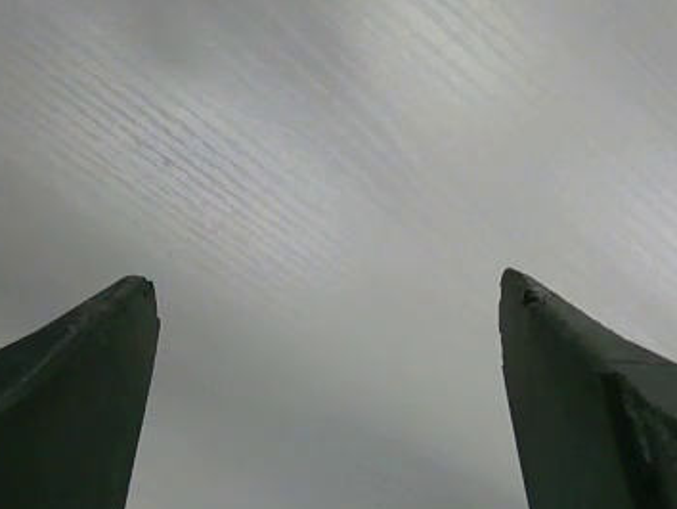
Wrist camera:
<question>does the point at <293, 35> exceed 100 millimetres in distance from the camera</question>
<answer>yes</answer>
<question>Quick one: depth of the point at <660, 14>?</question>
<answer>20.2 centimetres.</answer>
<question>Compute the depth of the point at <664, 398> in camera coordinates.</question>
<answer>The camera is 8.7 centimetres from the point at <664, 398>.</answer>
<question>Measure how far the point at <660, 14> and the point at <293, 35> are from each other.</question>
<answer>10.2 centimetres or so.</answer>
